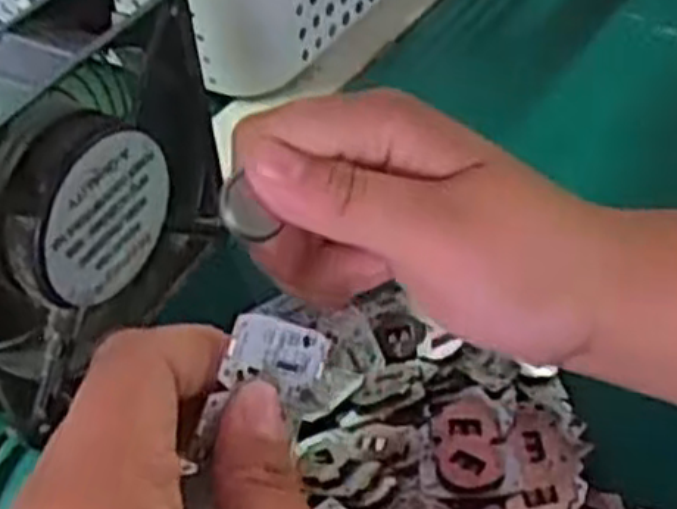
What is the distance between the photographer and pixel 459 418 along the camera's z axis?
32.0 cm

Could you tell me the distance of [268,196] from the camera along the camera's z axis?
0.859 ft

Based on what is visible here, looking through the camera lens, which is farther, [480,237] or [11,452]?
[11,452]

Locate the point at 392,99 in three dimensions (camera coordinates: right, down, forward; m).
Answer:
(0.015, -0.042, 0.276)

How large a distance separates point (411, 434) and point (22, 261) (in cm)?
13.4

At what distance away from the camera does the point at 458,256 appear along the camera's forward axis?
0.260m

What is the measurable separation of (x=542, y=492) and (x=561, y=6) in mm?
332

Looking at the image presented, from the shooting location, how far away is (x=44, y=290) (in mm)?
338

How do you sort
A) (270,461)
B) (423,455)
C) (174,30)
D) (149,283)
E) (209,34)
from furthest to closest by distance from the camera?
1. (209,34)
2. (149,283)
3. (174,30)
4. (423,455)
5. (270,461)

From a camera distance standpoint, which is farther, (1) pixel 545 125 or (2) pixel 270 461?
(1) pixel 545 125

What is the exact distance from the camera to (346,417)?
1.101 ft

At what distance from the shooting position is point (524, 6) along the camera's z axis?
558 mm

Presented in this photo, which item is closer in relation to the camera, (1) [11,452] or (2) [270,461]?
(2) [270,461]

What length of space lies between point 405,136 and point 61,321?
0.483 feet

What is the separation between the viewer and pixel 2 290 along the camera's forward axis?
354 mm

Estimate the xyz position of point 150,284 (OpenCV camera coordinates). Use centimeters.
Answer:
(-7.1, 1.1, 39.6)

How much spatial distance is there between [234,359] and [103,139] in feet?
0.452

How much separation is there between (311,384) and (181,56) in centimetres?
15.7

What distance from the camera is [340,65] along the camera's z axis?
1.698 ft

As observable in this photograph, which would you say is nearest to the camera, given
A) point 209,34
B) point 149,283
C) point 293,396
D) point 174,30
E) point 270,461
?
point 270,461

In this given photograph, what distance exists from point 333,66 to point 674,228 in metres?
0.259

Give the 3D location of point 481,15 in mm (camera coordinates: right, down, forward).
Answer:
(79, -133, 554)

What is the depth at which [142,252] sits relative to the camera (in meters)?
0.374
